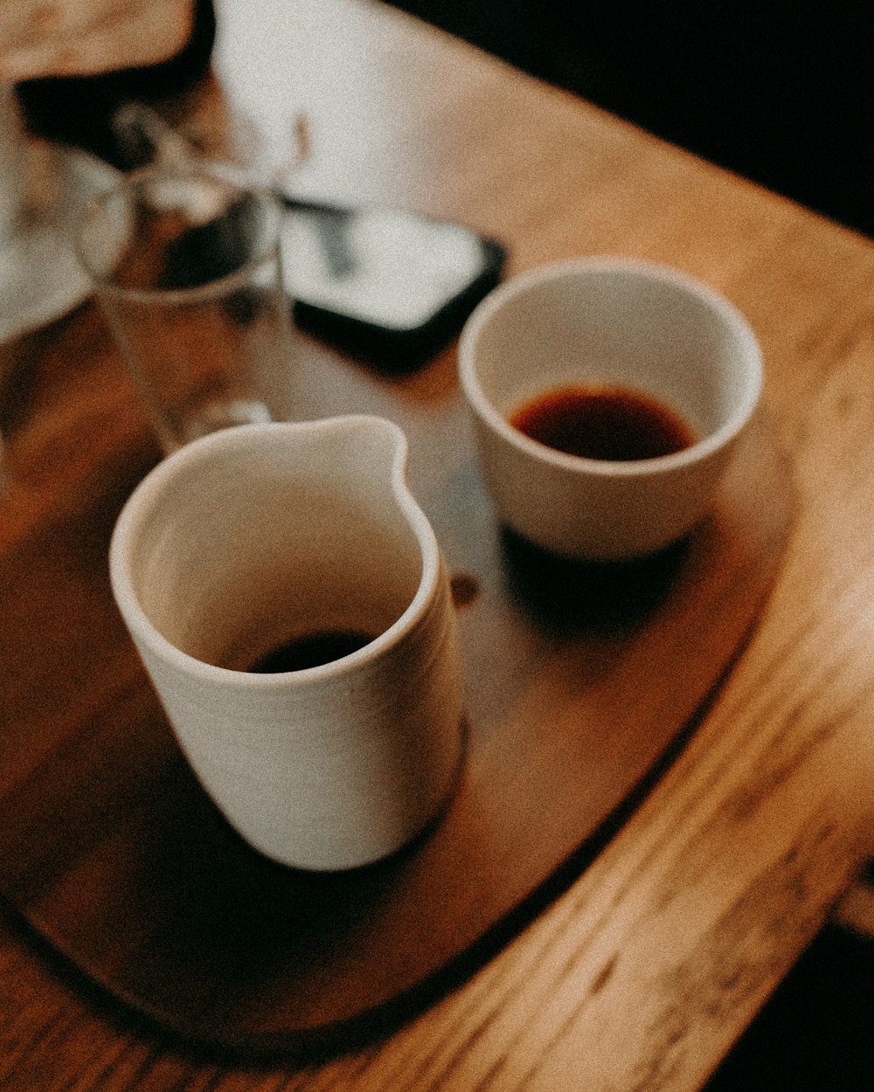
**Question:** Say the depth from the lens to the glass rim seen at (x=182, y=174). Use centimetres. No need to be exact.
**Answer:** It's roughly 49 centimetres from the lens.

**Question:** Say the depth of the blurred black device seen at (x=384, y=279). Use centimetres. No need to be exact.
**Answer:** It's roughly 51 centimetres from the lens.

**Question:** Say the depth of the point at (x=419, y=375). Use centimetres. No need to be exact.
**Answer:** It's roughly 49 centimetres from the lens.

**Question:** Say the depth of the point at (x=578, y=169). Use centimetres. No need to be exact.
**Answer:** It's roughly 58 centimetres from the lens.

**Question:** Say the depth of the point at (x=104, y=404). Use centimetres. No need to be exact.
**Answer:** It's roughly 49 centimetres from the lens.

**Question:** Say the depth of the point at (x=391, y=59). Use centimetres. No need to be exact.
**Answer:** It's roughly 64 centimetres from the lens.

